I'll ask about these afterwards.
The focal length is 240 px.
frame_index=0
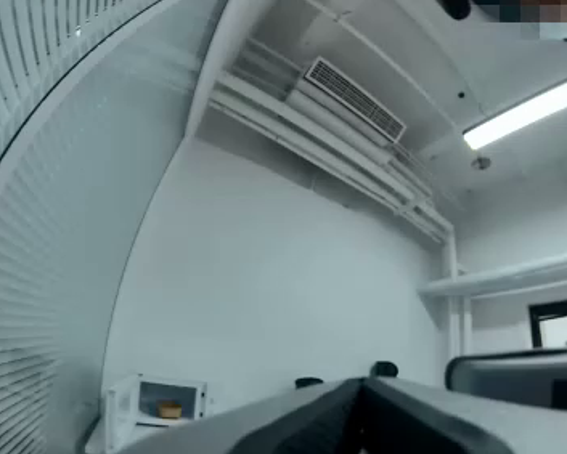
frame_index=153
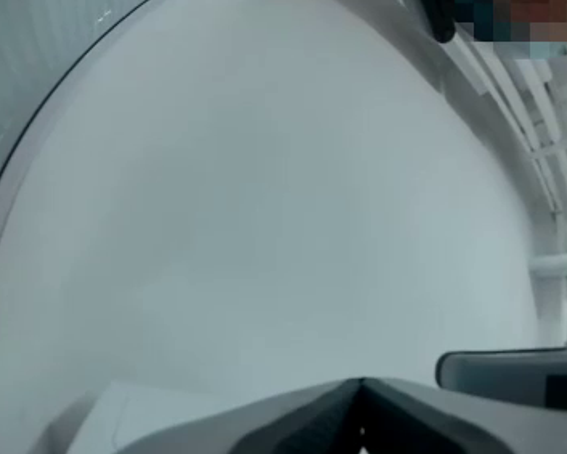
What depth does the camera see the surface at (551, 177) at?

1.59 meters

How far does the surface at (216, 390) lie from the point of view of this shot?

0.56 meters

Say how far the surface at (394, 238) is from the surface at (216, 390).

0.85 meters

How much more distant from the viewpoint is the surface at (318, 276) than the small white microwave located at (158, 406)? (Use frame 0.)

1.06 meters

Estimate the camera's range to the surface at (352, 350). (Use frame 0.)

2.30 meters

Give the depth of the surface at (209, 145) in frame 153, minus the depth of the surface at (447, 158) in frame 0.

-1.97 meters

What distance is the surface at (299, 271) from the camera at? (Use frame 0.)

2.37 meters

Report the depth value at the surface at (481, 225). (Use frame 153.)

1.33 meters

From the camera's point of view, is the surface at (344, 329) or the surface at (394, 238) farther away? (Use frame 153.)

the surface at (394, 238)

